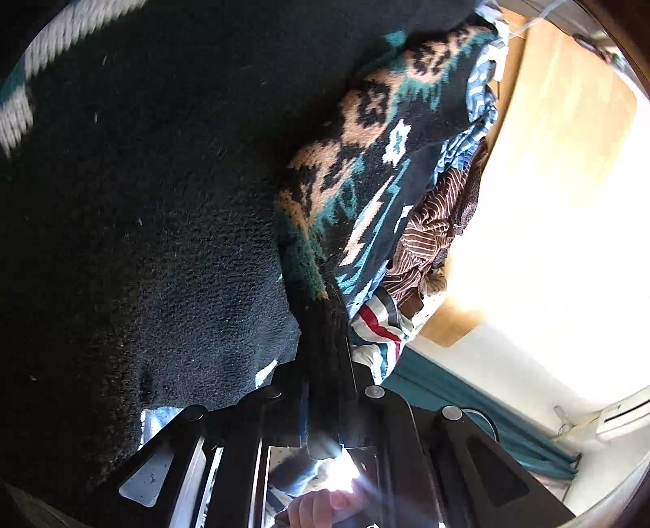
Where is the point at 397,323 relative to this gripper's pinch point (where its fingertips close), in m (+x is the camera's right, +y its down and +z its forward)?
(0.229, 0.123, 0.618)

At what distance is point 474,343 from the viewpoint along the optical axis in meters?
1.084

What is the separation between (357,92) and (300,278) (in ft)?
0.351

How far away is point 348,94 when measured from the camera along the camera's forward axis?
4.47 inches

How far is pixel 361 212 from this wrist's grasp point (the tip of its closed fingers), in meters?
0.133

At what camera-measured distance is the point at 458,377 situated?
1.149m

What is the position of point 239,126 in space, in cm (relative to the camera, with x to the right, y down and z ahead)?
(-3.2, -5.6, 7.9)

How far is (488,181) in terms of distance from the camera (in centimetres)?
55.5

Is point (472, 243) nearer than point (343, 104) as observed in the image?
No

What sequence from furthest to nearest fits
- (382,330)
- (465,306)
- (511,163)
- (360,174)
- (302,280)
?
1. (465,306)
2. (382,330)
3. (511,163)
4. (360,174)
5. (302,280)

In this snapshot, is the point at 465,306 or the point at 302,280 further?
the point at 465,306

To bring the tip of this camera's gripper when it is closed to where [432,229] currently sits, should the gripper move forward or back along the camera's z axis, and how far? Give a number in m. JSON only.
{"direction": "forward", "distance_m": 0.427}

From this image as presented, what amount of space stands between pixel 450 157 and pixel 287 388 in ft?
1.794

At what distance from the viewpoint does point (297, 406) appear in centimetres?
7.3

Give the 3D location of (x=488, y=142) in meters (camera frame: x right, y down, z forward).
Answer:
(0.430, -0.341, 0.484)

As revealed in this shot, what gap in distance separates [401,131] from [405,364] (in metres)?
1.270

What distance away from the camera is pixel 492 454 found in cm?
4.3

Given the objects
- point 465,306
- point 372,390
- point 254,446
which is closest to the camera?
point 254,446

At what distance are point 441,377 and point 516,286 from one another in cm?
68.4

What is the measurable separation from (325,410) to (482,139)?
69.5 centimetres

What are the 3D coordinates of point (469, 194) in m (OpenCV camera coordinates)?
(0.381, -0.205, 0.552)

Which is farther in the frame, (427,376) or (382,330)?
(427,376)

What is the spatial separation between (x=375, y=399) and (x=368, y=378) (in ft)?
0.043

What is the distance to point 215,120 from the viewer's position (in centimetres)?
6.9

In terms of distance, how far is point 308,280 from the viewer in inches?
4.29

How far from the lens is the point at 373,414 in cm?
7.0

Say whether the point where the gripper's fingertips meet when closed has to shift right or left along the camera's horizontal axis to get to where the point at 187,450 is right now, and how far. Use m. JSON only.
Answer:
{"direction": "left", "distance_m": 0.037}
